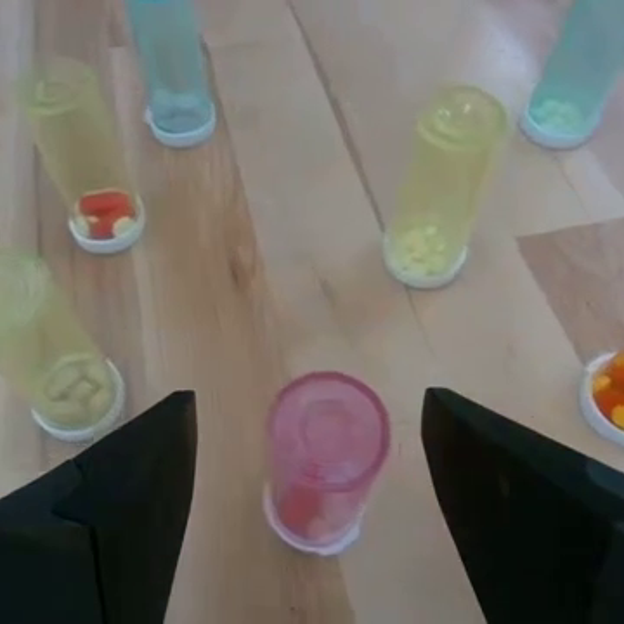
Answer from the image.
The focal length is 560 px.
Tell me whether the pink bottle at (326,422) needs to go down or up in the image to reach the pale yellow pill bottle at (461,122).
a. up
b. down
a.

For the pink bottle at (326,422), the stationary target, which direction must the pale yellow pill bottle at (461,122) be moved horizontally in the image?
a. left
b. right
a.

Is a 1 in forward movement of the gripper going to overshoot the pale yellow pill bottle at (461,122) with the fingertips?
a. No
b. Yes
a.

